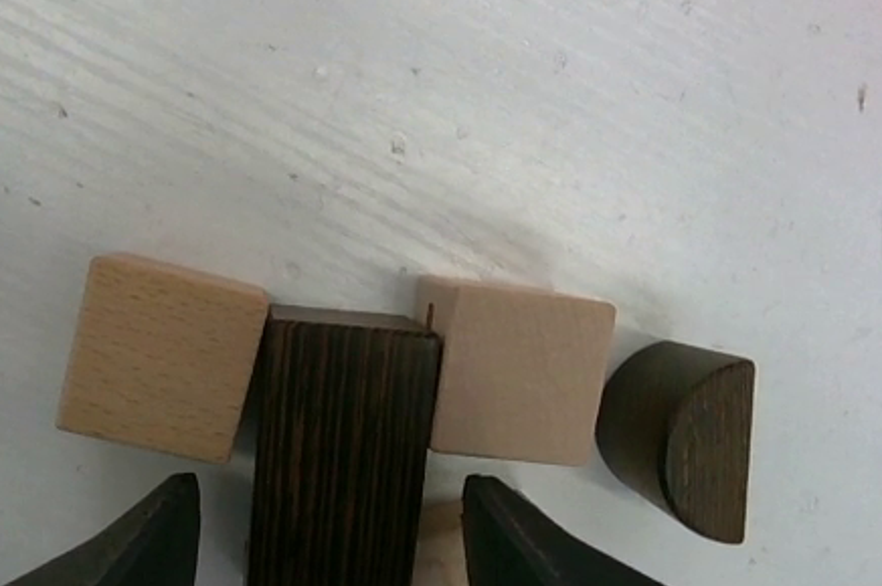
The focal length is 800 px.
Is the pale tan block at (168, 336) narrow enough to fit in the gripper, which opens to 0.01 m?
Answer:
No
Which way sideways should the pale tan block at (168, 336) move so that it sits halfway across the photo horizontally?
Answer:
Right
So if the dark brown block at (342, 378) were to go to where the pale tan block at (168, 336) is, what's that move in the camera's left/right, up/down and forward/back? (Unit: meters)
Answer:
0.028 m left, 0.007 m up and 0.006 m back
